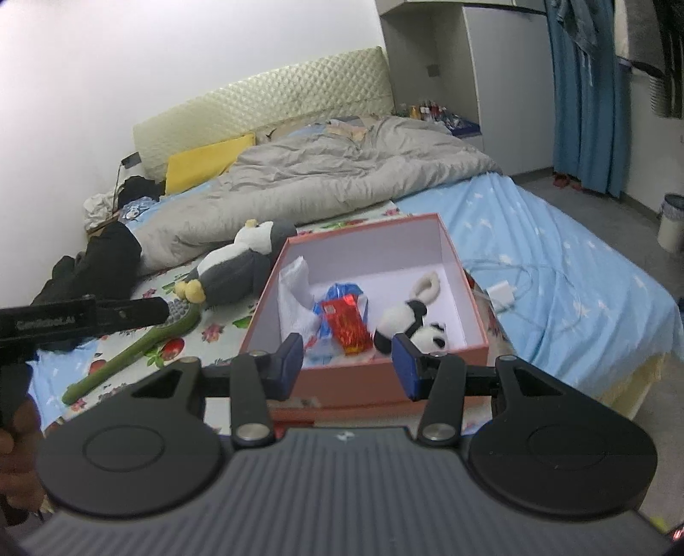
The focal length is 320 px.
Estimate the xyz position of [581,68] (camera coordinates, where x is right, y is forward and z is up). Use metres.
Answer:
(1.551, 1.354, 1.303)

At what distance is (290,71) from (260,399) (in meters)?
2.158

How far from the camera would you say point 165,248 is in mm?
898

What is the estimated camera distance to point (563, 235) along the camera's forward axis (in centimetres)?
61.3

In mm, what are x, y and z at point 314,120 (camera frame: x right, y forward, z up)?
(-217, 1934, 948)

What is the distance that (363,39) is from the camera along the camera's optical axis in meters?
1.784

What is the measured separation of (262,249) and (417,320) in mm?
404

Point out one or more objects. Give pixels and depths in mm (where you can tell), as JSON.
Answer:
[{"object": "small panda plush", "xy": [406, 327]}, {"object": "red foil packet", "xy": [349, 327], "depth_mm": 462}, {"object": "grey-and-white penguin plush", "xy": [240, 265], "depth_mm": 638}, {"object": "green massage brush", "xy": [133, 355], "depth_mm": 575}, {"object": "open pink box", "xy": [446, 273]}, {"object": "blue-and-white packet", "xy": [340, 291], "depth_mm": 533}]

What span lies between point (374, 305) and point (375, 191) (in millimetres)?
428

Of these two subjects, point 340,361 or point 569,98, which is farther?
point 569,98

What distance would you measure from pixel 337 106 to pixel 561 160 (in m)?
1.728

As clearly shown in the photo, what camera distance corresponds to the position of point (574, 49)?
131.7 cm

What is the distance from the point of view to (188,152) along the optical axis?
5.992 feet

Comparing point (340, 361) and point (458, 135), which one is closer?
point (340, 361)

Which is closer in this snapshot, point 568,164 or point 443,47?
point 443,47

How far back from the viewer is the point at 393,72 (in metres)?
1.881

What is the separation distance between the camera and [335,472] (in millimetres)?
45

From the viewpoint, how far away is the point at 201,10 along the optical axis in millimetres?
1457
